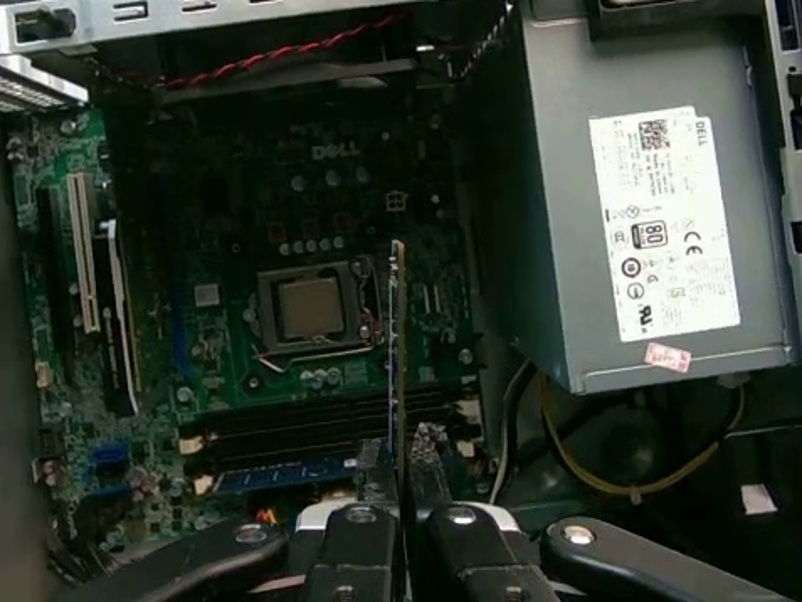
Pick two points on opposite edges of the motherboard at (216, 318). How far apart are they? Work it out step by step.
True size ≈ 24.2 cm
Edge pixels: (32, 335), (467, 296)
Size in the image = √((467 − 32)² + (335 − 296)²) = 437 px
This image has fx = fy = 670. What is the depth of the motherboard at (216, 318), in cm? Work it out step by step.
Distance from the camera = focal length × true size ÷ size in the image = 670 × 24.2 ÷ 437 = 37.1 cm
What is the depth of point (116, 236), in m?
0.30
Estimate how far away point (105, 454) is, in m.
0.36
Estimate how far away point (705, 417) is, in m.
0.33
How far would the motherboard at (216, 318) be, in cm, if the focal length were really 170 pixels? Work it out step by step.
Distance from the camera = focal length × true size ÷ size in the image = 170 × 24.2 ÷ 437 = 9.4 cm
